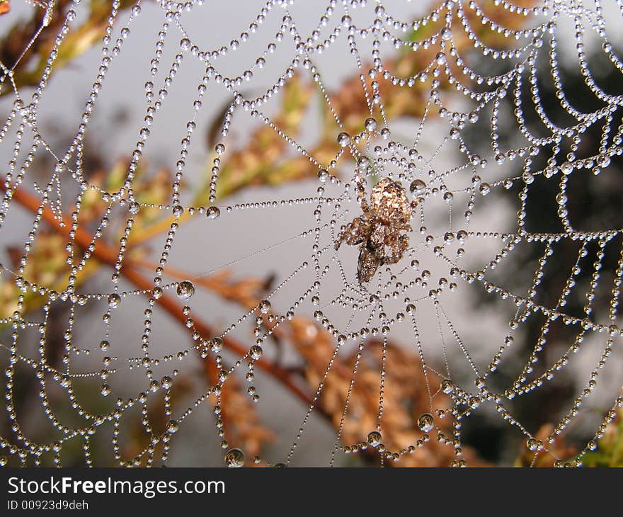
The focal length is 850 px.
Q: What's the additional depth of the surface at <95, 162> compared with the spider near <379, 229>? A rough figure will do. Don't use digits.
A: Twenty-two millimetres.
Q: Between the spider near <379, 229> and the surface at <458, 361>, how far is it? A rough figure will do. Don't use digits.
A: Thirty-five millimetres.
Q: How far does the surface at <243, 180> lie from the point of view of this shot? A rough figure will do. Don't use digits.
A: One hundred three millimetres.
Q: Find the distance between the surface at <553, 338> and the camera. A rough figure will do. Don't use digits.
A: One hundred fourteen millimetres.
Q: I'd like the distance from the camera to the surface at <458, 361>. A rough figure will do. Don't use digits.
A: One hundred fifteen millimetres.
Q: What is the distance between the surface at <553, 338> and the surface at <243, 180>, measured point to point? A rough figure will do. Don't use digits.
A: Forty-six millimetres.
